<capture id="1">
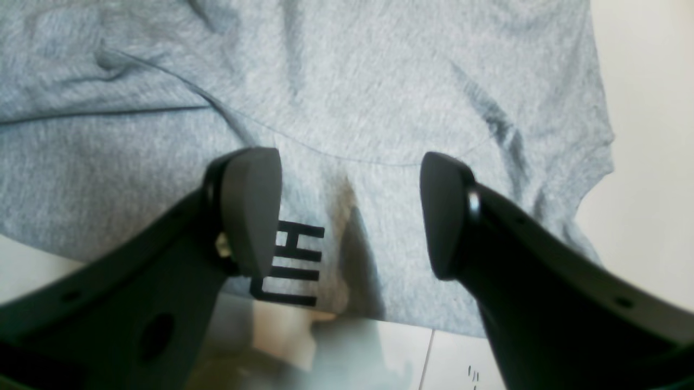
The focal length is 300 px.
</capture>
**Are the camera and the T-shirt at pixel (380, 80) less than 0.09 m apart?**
no

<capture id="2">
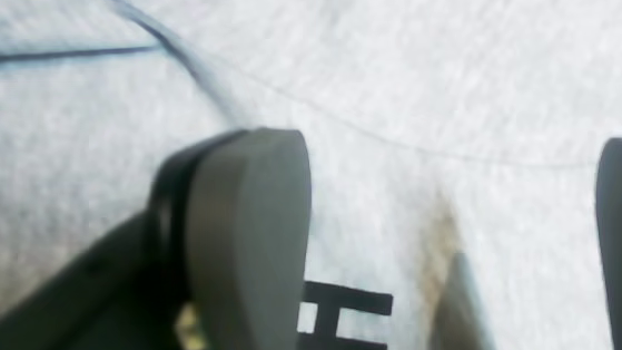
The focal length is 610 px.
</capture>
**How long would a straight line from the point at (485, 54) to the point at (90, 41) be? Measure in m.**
approximately 0.106 m

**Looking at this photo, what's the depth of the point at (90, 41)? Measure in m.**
approximately 0.175 m

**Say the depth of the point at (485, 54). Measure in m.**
approximately 0.179 m

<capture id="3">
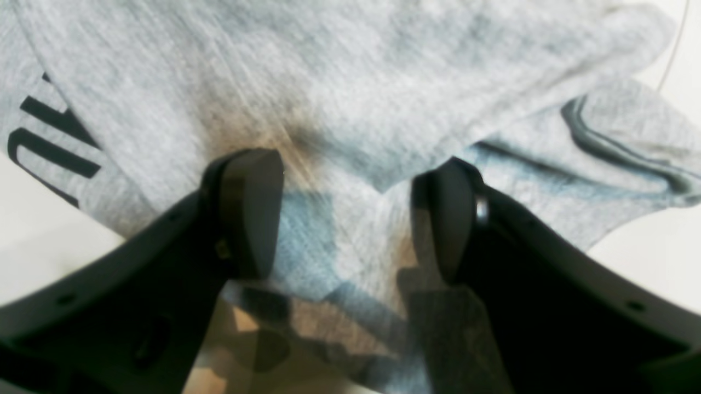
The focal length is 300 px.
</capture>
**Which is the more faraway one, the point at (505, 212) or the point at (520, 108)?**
the point at (520, 108)

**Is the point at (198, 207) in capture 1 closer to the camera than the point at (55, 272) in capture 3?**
yes

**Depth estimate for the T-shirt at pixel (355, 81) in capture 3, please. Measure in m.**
approximately 0.099 m

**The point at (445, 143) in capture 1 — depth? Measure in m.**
approximately 0.194 m

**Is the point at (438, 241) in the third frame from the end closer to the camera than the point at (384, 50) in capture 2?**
yes

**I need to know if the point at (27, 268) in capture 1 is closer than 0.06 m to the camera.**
no

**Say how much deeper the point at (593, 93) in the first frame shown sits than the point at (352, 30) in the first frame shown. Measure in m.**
approximately 0.043 m

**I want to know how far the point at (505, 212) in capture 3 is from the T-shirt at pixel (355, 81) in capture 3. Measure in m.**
approximately 0.061 m

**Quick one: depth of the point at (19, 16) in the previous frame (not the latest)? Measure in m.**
approximately 0.174 m

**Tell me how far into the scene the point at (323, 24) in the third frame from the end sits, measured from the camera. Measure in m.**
approximately 0.180 m

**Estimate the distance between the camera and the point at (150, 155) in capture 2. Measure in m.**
approximately 0.172 m

